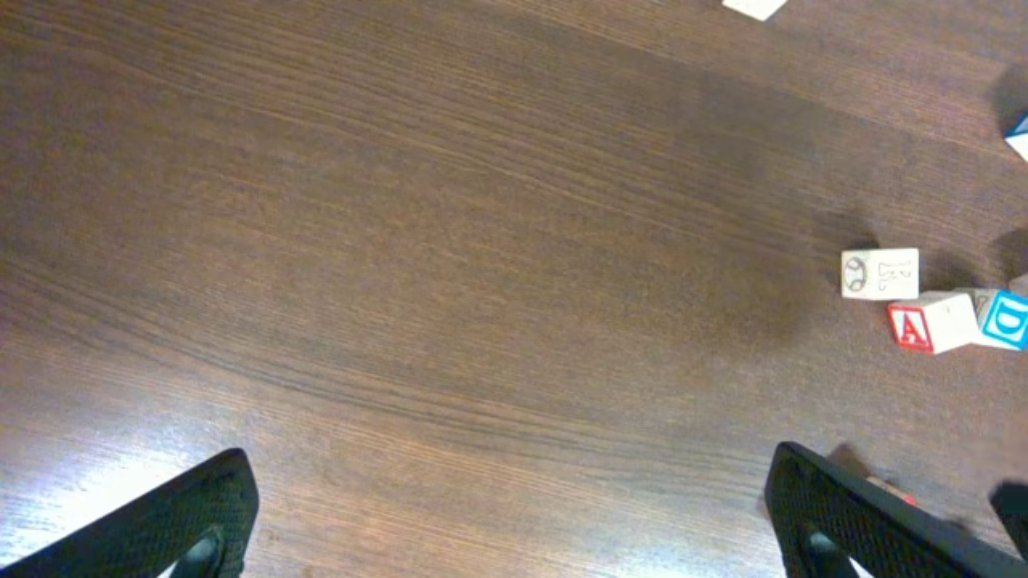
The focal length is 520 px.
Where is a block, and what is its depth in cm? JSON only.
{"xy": [879, 270], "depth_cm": 31.4}
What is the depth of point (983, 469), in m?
0.35
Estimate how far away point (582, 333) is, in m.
0.33
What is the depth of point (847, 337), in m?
0.34
